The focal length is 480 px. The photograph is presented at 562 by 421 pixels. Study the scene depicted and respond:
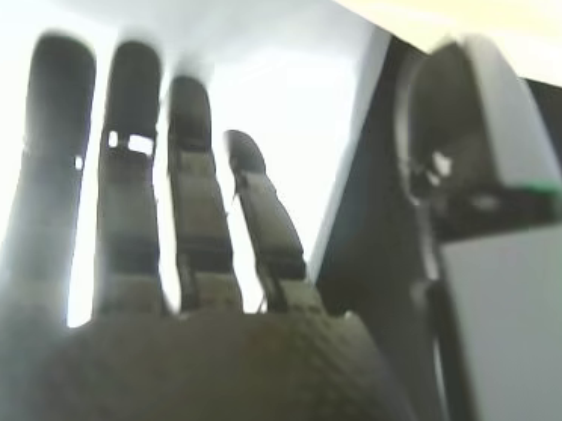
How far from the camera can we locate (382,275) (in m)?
0.818

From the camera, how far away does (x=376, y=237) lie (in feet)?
2.684

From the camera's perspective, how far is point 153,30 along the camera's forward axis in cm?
44.1

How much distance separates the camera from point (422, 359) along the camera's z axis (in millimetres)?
793

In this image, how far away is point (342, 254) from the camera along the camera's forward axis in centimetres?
84.9

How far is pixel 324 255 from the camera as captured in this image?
0.867 m

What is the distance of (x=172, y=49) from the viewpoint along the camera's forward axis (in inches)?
18.27
